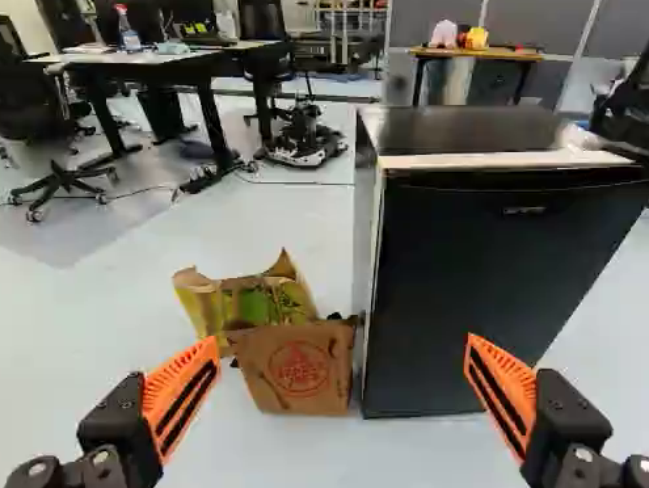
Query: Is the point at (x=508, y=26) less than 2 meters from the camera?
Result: no
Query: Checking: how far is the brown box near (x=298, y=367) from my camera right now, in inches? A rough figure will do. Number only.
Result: 35
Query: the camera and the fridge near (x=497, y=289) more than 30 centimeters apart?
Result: yes
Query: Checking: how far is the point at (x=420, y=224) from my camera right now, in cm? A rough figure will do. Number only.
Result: 51
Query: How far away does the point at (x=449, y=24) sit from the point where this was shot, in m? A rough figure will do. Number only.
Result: 2.55
